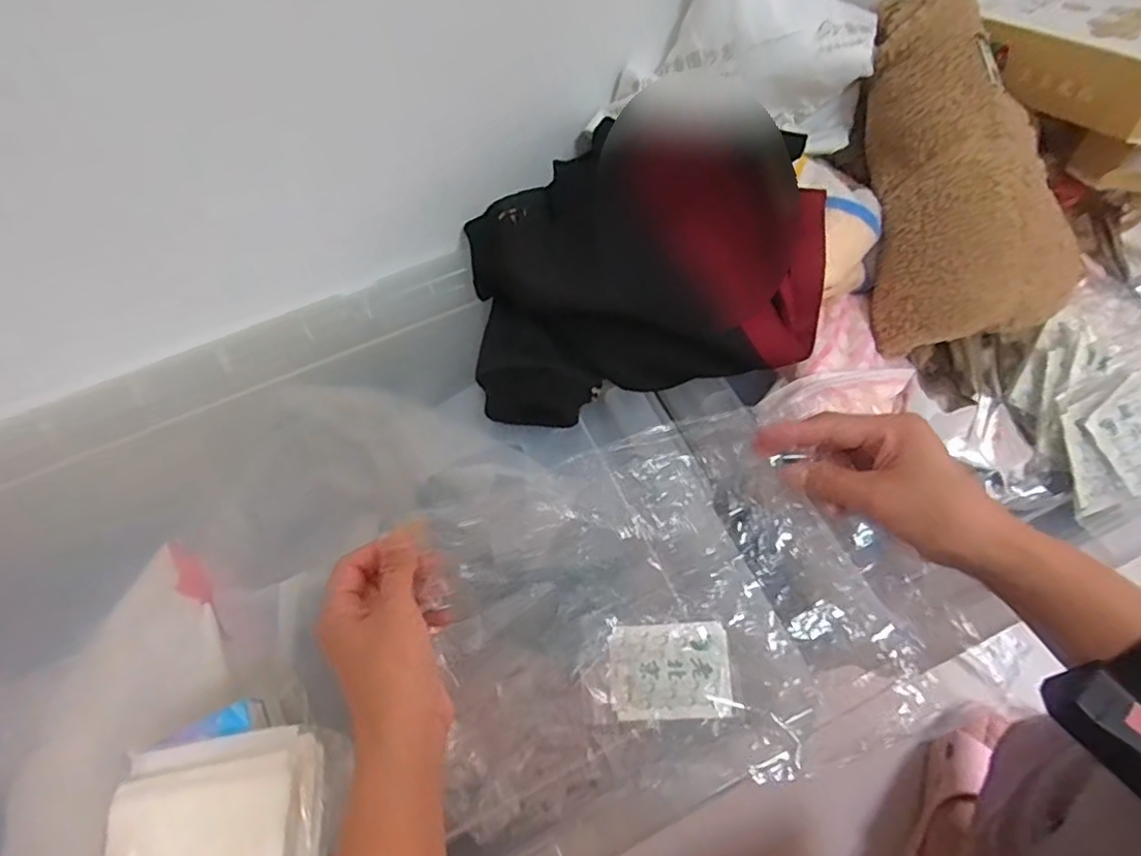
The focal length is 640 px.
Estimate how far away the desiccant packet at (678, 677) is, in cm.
42.5
